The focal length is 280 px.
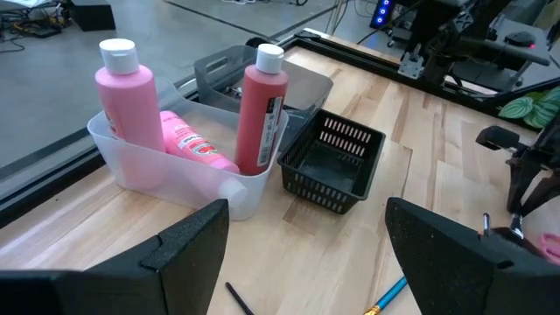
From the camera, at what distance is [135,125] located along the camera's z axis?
272 millimetres

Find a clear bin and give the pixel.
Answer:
(176, 171)

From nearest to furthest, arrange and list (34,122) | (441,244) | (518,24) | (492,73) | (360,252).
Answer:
1. (441,244)
2. (360,252)
3. (492,73)
4. (518,24)
5. (34,122)

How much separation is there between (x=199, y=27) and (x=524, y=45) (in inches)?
112.45

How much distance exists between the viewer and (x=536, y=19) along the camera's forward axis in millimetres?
1781

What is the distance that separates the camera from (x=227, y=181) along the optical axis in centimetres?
28.7

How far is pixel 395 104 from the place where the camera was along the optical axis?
60.9 centimetres

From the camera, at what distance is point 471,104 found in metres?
0.66

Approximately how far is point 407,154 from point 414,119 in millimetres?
135

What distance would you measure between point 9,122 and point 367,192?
2059 mm

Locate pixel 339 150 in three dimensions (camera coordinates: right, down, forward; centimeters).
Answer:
(9.1, -1.6, 45.0)

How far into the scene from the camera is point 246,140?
0.34 meters

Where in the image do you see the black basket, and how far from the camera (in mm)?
(332, 162), 429 mm

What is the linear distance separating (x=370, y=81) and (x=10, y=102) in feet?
6.91

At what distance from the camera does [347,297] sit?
0.28m

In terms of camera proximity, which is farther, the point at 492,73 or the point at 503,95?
the point at 492,73

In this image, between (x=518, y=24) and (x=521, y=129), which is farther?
(x=518, y=24)

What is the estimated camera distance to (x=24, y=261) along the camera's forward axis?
252 mm

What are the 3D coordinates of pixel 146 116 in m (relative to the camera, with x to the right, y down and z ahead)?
(-0.132, -0.042, 0.274)
